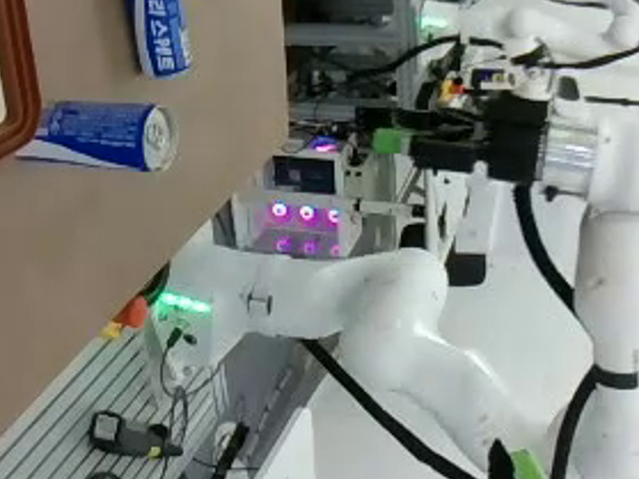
Estimate the true distance between pixel 582,152 and pixel 106,143.
[A] 89.2 cm
[B] 346.0 cm
[C] 45.3 cm
[D] 175.7 cm
C
Guess how far pixel 12,147 is from the lens.
[A] 14.0 cm
[B] 22.0 cm
[C] 34.4 cm
C
Does pixel 582,152 appear deeper in the image than pixel 99,365?
[A] No
[B] Yes
A
Quick one: depth of pixel 175,200?
[A] 137.5 cm
[B] 61.6 cm
[C] 92.0 cm
C
Estimate the distance between the camera and pixel 106,143.
[A] 38.2 cm
[B] 60.7 cm
B
